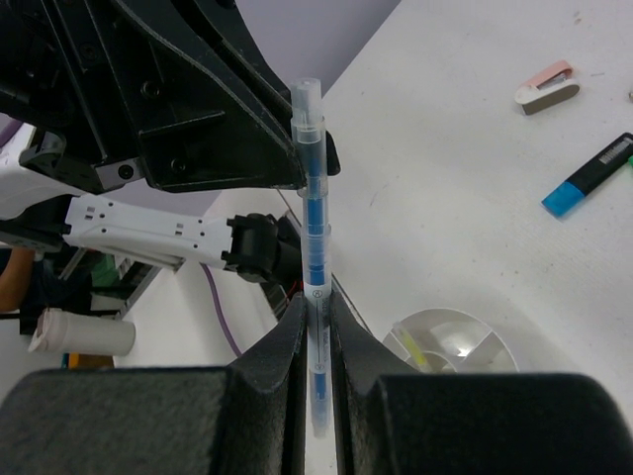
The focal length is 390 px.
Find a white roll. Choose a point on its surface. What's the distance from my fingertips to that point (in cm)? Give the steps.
Where the fingertips would meet: pixel (320, 290), depth ~ 14.9 cm
White roll: pixel (64, 332), depth ~ 78.5 cm
Ahead = object depth - fingertip depth = 78.5 - 14.9 = 63.6 cm
Right of the fingertips ~ -52.8 cm
Down from the fingertips ~ 16.2 cm
Distance = sqrt(ahead**2 + right**2 + down**2) = sqrt(63.6**2 + (-52.8)**2 + 16.2**2) = 84.2 cm
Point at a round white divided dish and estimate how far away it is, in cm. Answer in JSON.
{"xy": [456, 341], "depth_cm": 42.7}
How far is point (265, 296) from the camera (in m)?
0.673
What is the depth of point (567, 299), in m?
0.396
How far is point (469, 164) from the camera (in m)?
0.508
